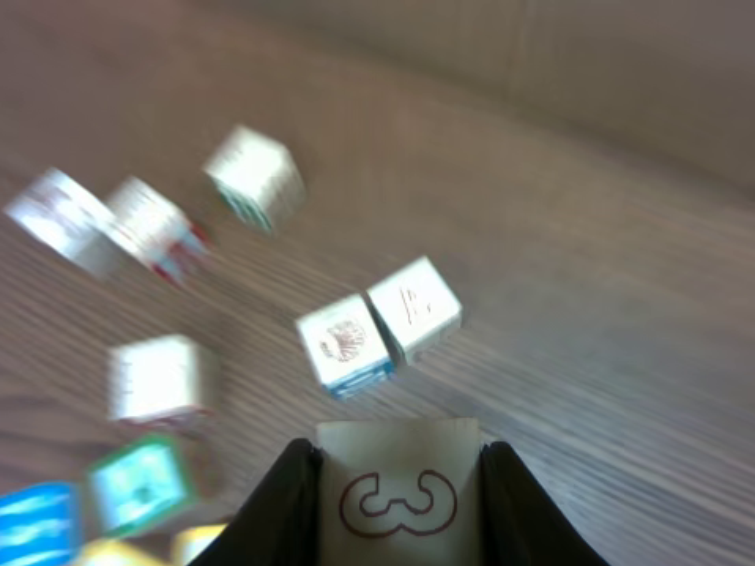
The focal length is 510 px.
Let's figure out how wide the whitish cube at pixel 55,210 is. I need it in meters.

Approximately 0.031 meters

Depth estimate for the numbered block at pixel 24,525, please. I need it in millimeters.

Approximately 190 millimeters

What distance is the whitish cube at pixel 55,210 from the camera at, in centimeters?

Approximately 24.4 centimeters

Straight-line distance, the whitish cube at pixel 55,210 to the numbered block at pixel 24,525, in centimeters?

Approximately 13.9 centimeters

